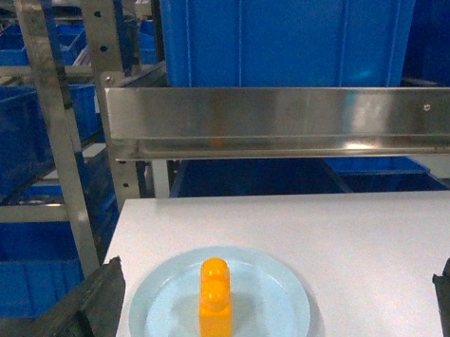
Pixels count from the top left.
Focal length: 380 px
alignment move for the orange-yellow block? Report lengths in m. No need to be exact. Leave out the unit. Use signs: + is left and down. (0.04, 0.21)
Which of the large deep blue bin at pixel (261, 21) and the pale blue plate at pixel (270, 297) is closer to the fingertips? pale blue plate
From the tips of the fingers, how far forward along the approach axis is the orange-yellow block? Report lengths in m. No need to be exact. Leave out the unit. 0.18
